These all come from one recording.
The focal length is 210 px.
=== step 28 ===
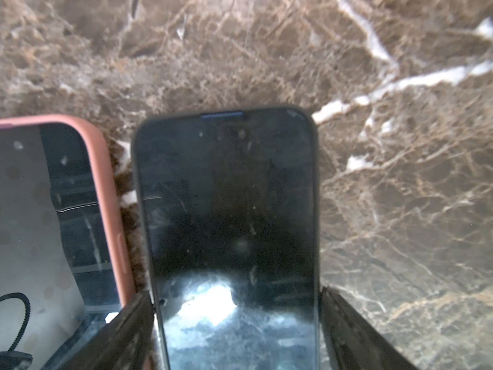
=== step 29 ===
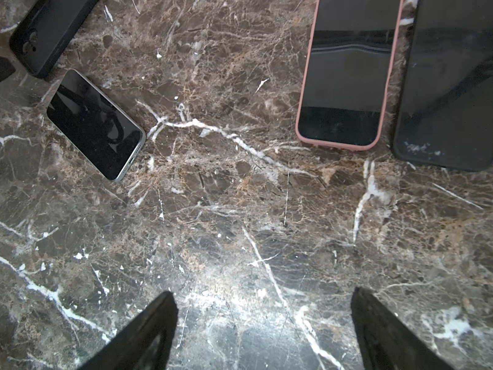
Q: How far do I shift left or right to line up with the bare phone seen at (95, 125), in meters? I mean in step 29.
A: Best guess: 0.204 metres left.
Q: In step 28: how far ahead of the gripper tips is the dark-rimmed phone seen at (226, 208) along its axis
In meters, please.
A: Approximately 0.010 metres.
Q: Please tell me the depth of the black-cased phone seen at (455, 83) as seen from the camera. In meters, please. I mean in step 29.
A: The camera is 0.166 metres from the black-cased phone seen at (455, 83).
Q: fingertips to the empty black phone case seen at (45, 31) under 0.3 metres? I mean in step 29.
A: no
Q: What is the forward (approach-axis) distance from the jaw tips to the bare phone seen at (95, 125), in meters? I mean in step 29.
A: Roughly 0.197 metres ahead of the tips.
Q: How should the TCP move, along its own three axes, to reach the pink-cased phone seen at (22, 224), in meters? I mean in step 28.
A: Move 0.087 metres left, 0.035 metres up and 0.008 metres forward.
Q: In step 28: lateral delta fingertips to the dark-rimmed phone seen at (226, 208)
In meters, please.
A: Approximately 0.003 metres left.
